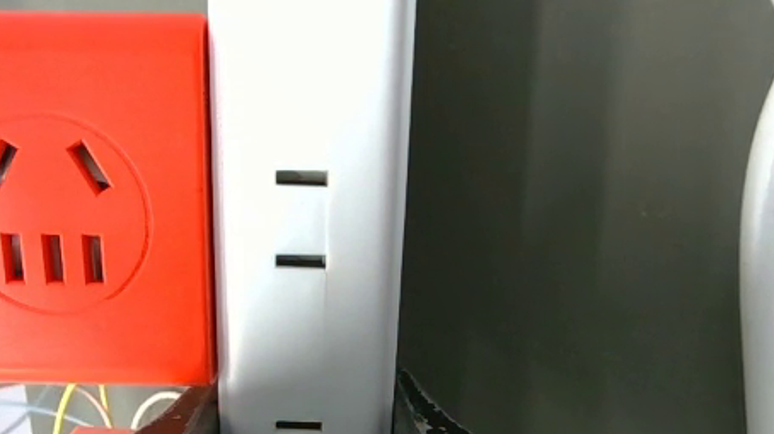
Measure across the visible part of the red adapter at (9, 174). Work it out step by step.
True size ≈ 5.8 cm
Endpoints: (9, 14), (9, 378)
Size in pixels = 378 − 14 = 364 px
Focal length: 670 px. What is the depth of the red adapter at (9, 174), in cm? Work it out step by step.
Depth = focal length × true size / size in pixels = 670 × 5.8 / 364 = 10.7 cm
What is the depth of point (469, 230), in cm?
15.1
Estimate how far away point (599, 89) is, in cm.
11.9
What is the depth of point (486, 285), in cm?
14.9
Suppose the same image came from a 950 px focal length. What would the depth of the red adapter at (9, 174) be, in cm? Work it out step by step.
Depth = focal length × true size / size in pixels = 950 × 5.8 / 364 = 15.1 cm
